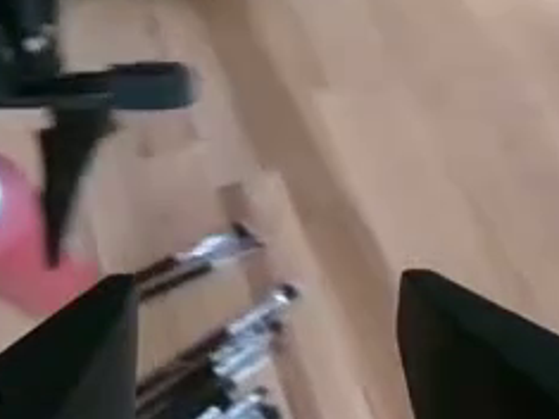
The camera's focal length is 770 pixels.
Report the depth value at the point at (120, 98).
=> 33.5 centimeters
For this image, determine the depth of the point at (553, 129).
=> 53.4 centimeters
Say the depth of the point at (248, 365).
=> 47.2 centimeters
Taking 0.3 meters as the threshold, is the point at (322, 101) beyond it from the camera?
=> yes
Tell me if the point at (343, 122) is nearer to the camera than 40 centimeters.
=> no
